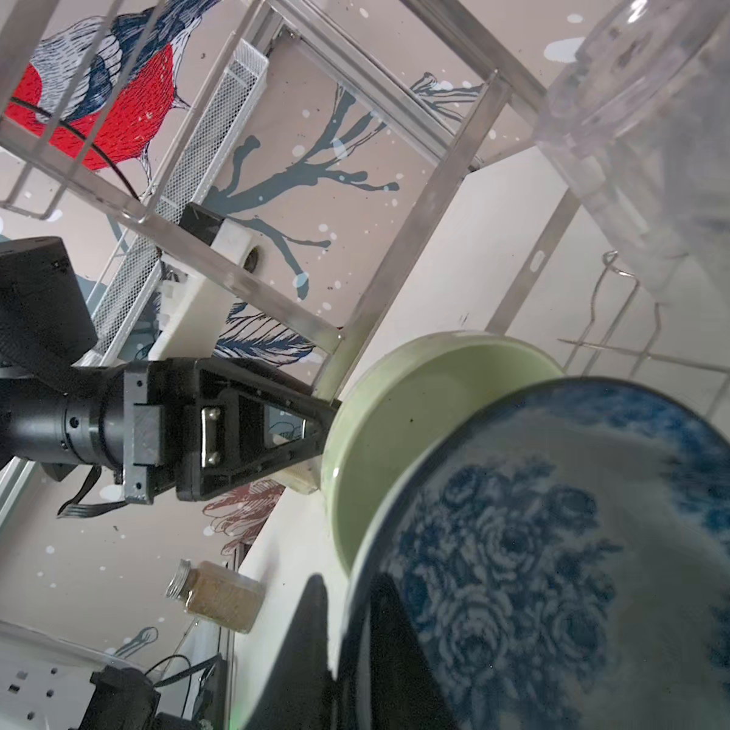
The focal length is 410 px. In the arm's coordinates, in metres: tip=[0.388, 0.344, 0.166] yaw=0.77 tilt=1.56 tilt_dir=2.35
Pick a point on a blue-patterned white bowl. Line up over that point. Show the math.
Blue-patterned white bowl: pixel (567, 609)
Spot straight below the gripper: (563, 708)
Gap right in the picture ≈ 0.015 m
Gap up in the picture ≈ 0.019 m
Picture right, in the arm's axes = (cos(yaw), sin(yaw)) = (cos(0.77), sin(0.77)) = (0.718, 0.696)
Picture up, in the arm's axes = (-sin(yaw), cos(yaw)) = (-0.696, 0.718)
Move = gap right × picture right + gap up × picture up = 0.015 × (0.718, 0.696) + 0.019 × (-0.696, 0.718) = (-0.002, 0.024) m
Goal = tip + move = (0.388, 0.344) + (-0.002, 0.024) = (0.386, 0.368) m
Length of the move = √((-0.002)² + 0.024²) = 0.024 m
Lined up to begin with (within 0.02 m)? 0.024 ≥ 0.02, so no
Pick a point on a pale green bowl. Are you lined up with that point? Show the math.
Pale green bowl: pixel (469, 356)
Spot straight below the gripper: (563, 708)
Gap right in the picture ≈ 0.043 m (as if seen from straight overhead; perspective puts the point's pixel left of the landing spot)
Gap up in the picture ≈ 0.079 m
Picture right, in the arm's axes = (cos(yaw), sin(yaw)) = (cos(0.77), sin(0.77)) = (0.718, 0.696)
Picture up, in the arm's axes = (-sin(yaw), cos(yaw)) = (-0.696, 0.718)
Move = gap right × picture right + gap up × picture up = 0.043 × (0.718, 0.696) + 0.079 × (-0.696, 0.718) = (-0.024, 0.087) m
Goal = tip + move = (0.388, 0.344) + (-0.024, 0.087) = (0.364, 0.431) m
Length of the move = √((-0.024)² + 0.087²) = 0.090 m
Lined up (within 0.02 m)? 0.090 ≥ 0.02, so no
